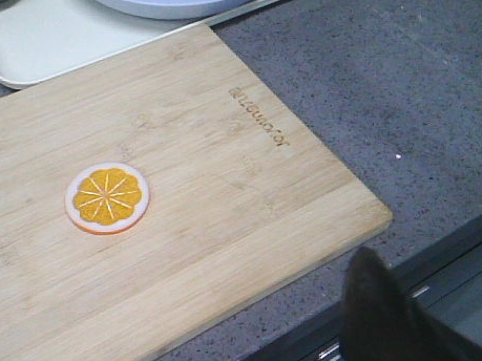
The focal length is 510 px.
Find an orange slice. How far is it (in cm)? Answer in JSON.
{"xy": [106, 200], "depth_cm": 34.7}
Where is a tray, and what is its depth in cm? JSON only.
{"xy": [50, 30], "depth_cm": 47.9}
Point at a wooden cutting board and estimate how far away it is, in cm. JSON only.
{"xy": [253, 203], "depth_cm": 34.7}
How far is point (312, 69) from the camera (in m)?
0.433
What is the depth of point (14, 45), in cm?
46.8
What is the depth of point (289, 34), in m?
0.462
